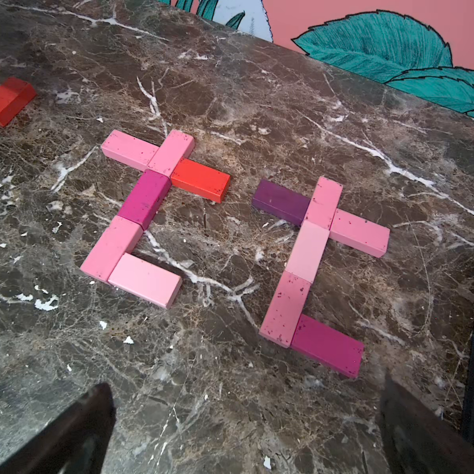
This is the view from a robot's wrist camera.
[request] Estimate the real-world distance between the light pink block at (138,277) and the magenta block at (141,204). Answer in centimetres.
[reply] 7.3 cm.
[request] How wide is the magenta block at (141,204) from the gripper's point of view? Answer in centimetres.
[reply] 3.2 cm.
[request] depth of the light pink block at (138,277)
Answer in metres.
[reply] 0.248 m.
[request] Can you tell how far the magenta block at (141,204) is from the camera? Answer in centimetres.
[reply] 27.6 cm.
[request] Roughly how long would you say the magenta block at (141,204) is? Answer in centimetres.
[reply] 5.7 cm.
